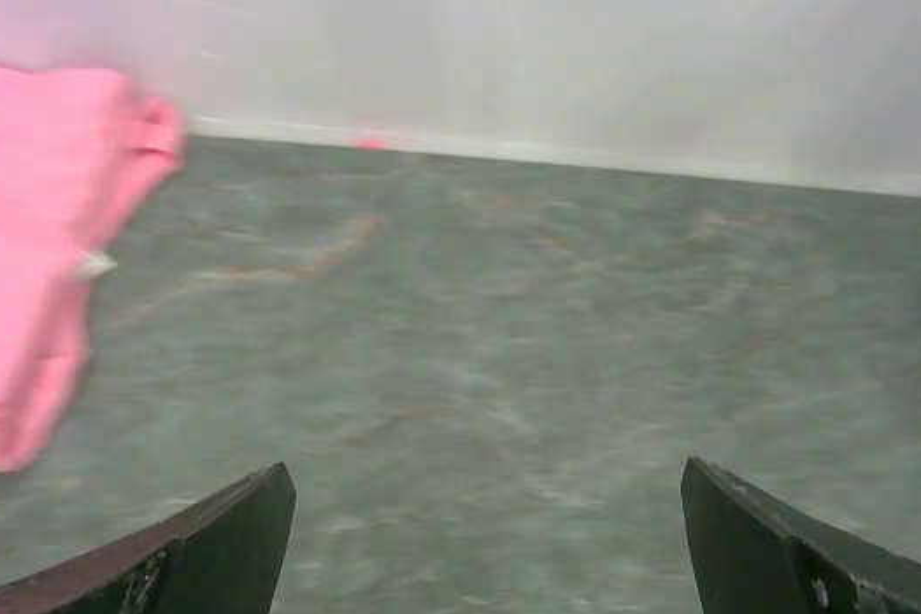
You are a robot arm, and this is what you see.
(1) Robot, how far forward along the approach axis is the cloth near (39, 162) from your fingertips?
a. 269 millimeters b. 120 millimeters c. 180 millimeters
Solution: a
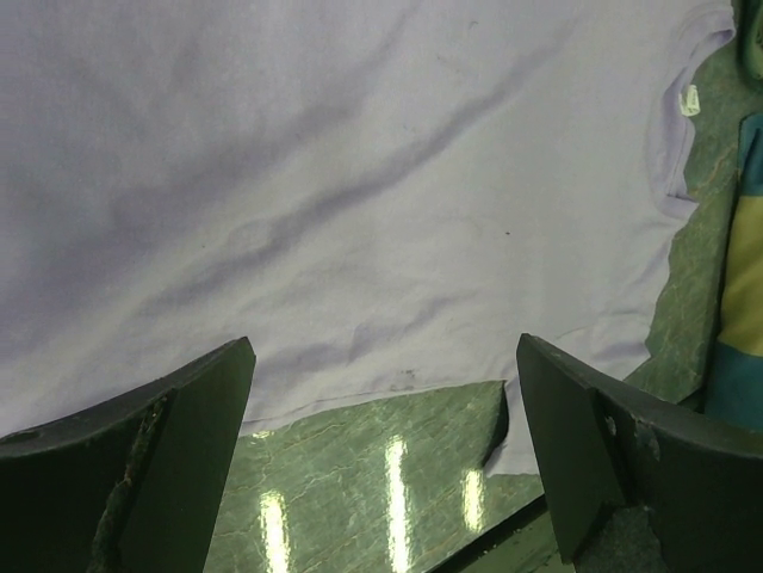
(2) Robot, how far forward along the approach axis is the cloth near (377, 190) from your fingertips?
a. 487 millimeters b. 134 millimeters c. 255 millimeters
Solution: b
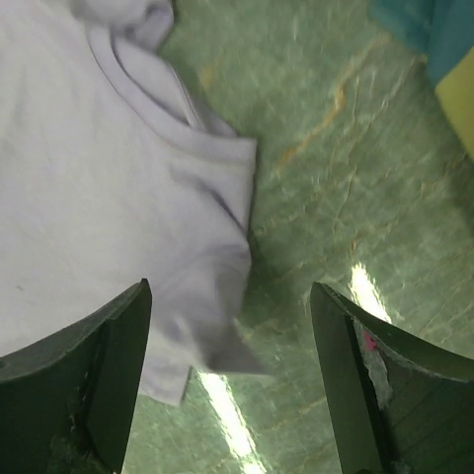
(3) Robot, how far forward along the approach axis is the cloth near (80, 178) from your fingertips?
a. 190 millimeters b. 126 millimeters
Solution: a
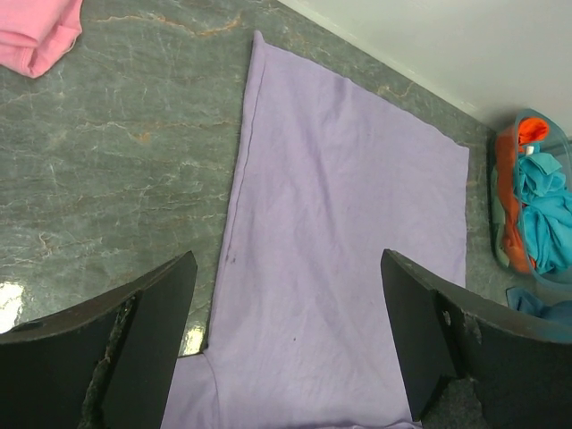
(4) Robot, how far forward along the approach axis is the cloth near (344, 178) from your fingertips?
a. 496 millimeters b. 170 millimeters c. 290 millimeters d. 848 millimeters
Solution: c
